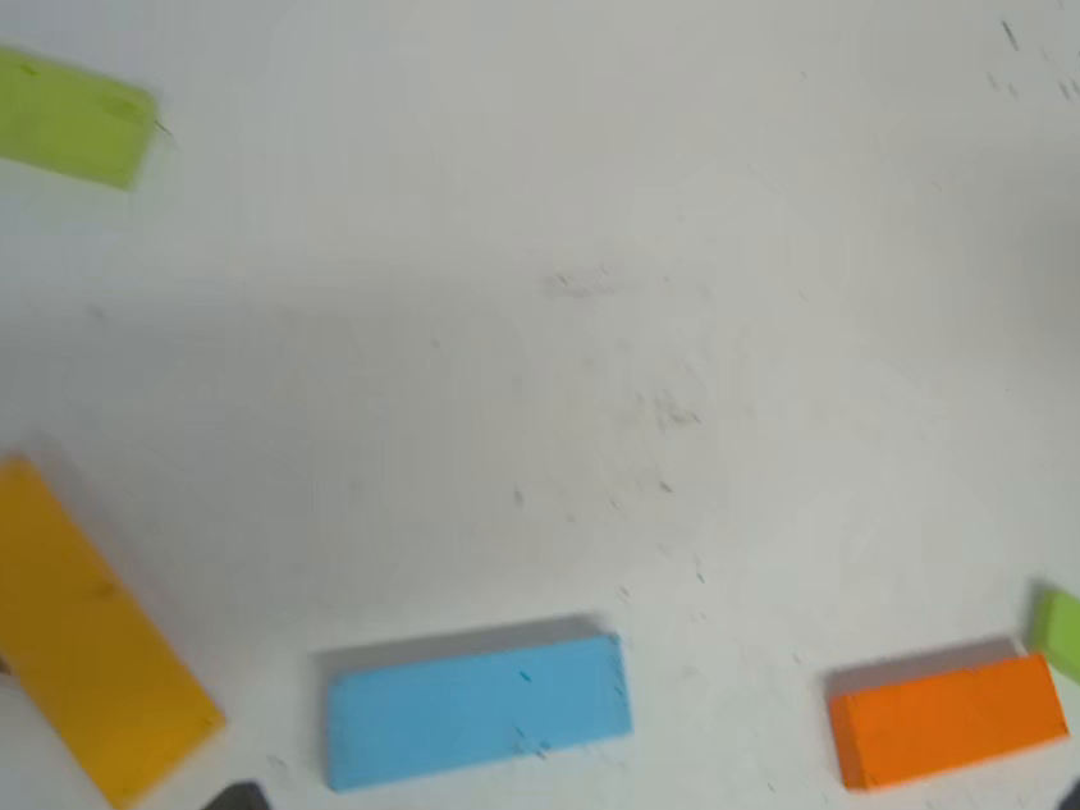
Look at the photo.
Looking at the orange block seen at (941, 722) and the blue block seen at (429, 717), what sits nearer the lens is the blue block.
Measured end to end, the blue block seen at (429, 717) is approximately 8.7 cm.
